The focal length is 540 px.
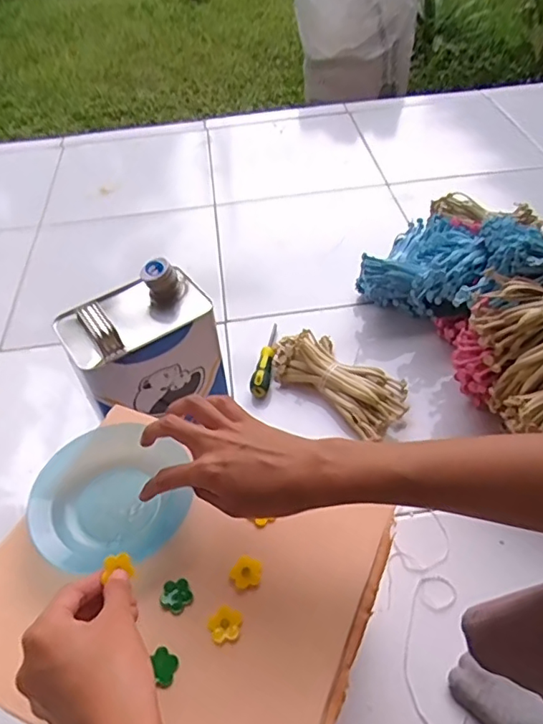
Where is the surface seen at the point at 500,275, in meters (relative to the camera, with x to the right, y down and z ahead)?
(0.300, -0.113, 0.715)

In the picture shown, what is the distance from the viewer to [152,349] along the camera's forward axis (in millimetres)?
613

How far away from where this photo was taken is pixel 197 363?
66.0 cm

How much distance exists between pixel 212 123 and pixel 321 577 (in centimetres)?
132.6

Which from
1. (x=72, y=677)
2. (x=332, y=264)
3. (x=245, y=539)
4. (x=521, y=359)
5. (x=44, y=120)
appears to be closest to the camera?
(x=72, y=677)

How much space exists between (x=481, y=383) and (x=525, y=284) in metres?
0.135

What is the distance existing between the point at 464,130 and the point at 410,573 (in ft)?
4.243

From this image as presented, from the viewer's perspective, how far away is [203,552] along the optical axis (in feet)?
1.371

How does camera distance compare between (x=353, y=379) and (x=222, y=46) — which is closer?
(x=353, y=379)

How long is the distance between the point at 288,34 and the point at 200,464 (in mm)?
2571

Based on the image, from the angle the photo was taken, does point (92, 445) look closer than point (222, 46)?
Yes

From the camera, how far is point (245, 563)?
1.347 ft

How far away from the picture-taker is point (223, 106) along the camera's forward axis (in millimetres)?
2062

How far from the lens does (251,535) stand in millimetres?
428

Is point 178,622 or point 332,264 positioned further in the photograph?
point 332,264

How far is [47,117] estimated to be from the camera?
1.993 metres

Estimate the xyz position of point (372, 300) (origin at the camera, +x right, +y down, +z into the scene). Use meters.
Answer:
(0.170, -0.103, 0.915)

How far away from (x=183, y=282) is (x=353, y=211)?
24.80 inches

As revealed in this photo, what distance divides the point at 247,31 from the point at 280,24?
15.7 centimetres

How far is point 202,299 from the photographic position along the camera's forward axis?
63.5 centimetres

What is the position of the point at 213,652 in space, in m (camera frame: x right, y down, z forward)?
(-0.040, 0.200, 0.374)

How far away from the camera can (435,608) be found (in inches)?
23.98

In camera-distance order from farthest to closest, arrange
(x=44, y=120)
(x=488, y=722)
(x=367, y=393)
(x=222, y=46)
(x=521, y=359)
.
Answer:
(x=222, y=46), (x=44, y=120), (x=367, y=393), (x=521, y=359), (x=488, y=722)
